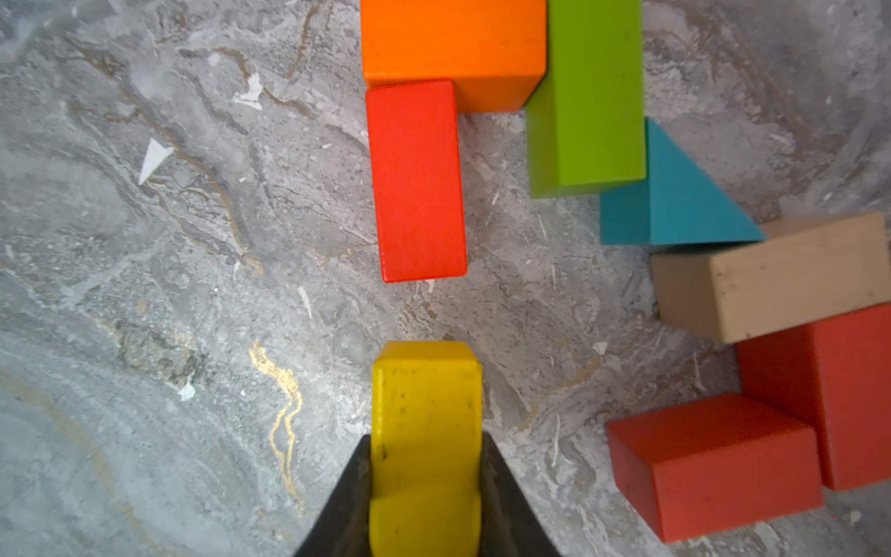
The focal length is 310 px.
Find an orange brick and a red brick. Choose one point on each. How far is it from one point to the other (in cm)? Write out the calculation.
Orange brick: pixel (454, 44), depth: about 10.1 cm
Red brick: pixel (417, 180), depth: about 10.4 cm
Difference in the image plane: about 4.2 cm
Depth difference = 10.4 - 10.1 = 0.3 cm
Straight-line distance = sqrt(difference in the image plane^2 + depth difference^2) = sqrt(4.2^2 + 0.3^2) = 4.2 cm
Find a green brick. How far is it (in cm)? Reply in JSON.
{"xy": [590, 96], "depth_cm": 10.1}
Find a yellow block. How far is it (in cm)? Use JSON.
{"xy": [425, 423], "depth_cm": 7.5}
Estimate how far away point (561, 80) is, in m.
0.101
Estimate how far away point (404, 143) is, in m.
0.103
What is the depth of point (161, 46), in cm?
12.8
